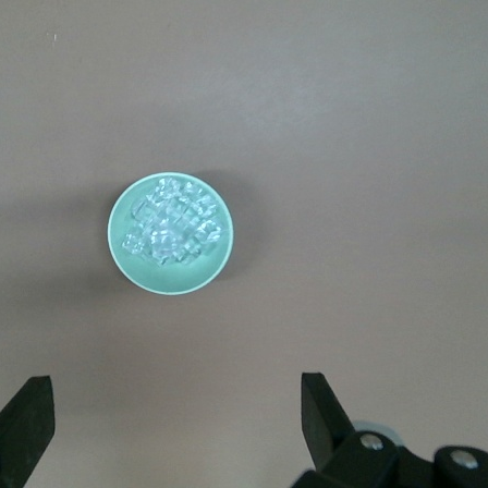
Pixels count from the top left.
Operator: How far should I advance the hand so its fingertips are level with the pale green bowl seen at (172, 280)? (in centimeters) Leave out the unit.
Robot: 31.5
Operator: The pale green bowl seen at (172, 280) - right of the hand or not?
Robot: no
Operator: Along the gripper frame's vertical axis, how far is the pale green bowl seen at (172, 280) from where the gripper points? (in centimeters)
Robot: down 3.6
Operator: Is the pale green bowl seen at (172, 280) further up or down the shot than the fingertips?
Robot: up
